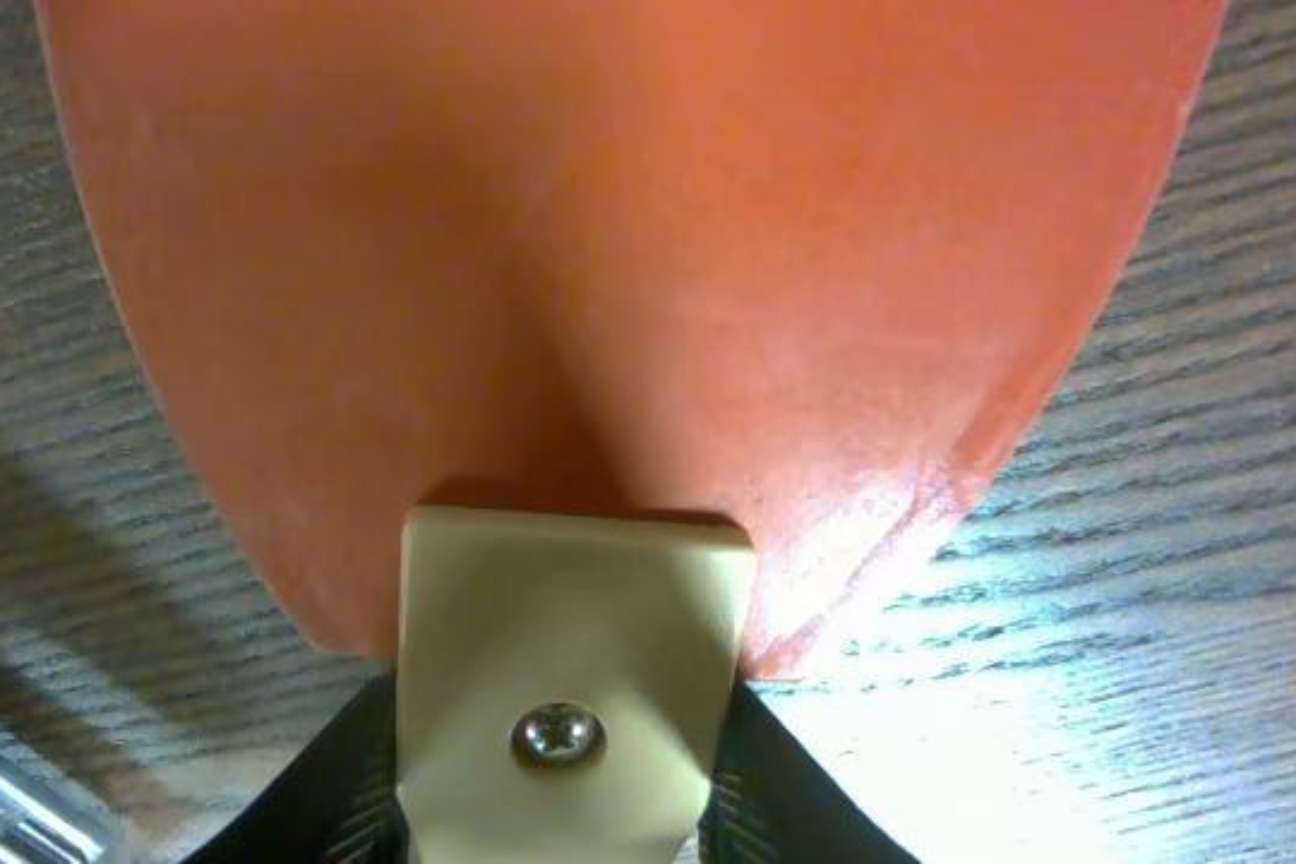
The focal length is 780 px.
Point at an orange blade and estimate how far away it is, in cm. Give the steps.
Position in the image: (625, 289)
Edges: (133, 338), (1083, 338)
Apparent size = 1083 - 133 = 950 px
Actual size: about 10.5 cm
Depth = focal length * actual size / apparent size = 780 * 10.5 / 950 = 8.6 cm
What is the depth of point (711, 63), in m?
0.077
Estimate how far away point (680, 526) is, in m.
0.079
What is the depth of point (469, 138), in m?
0.079
